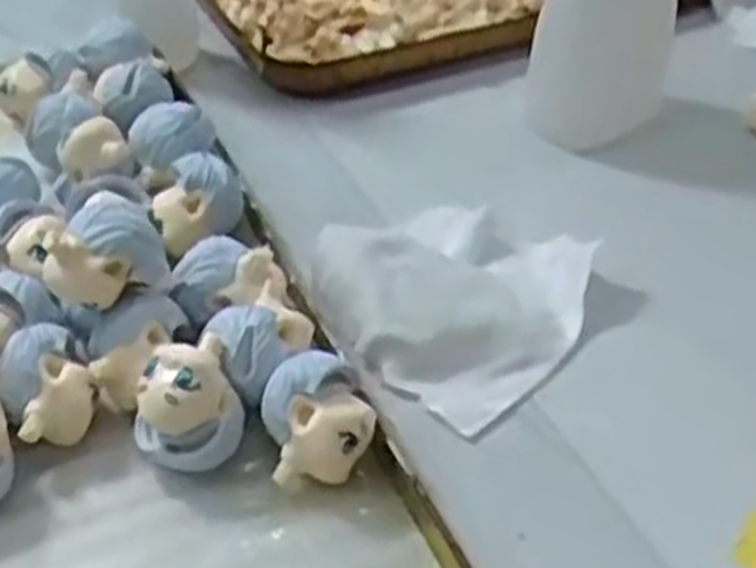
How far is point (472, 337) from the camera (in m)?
0.29
